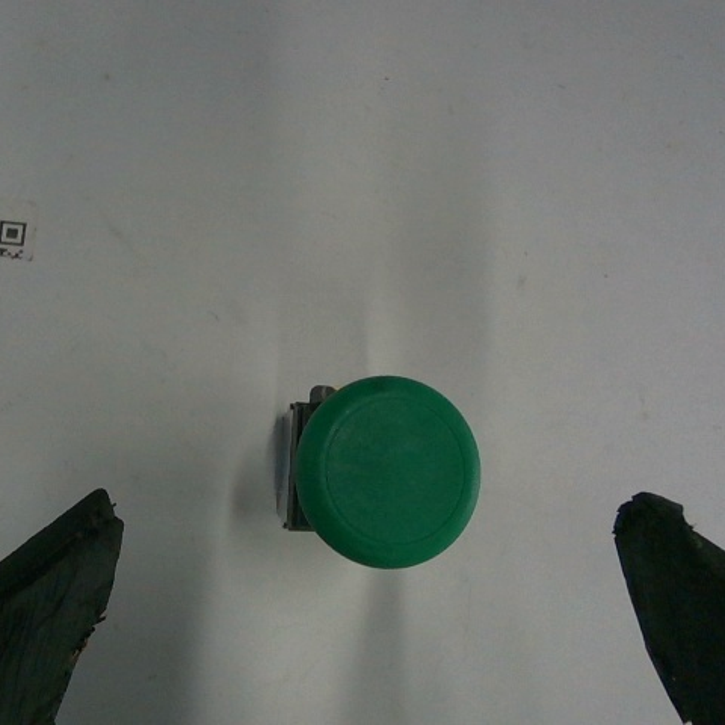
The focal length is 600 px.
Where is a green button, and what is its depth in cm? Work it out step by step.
Position in the image: (388, 473)
Edges: (378, 376), (378, 568)
Size in pixels = 568 − 376 = 192 px
Real size ≈ 3.6 cm
Depth = focal length × real size / size in pixels = 600 × 3.6 / 192 = 11.2 cm
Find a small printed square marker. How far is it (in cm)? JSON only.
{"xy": [9, 233], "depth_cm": 18.7}
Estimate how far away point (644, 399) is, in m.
0.21
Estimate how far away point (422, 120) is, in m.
0.21
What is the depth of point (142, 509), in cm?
18.0
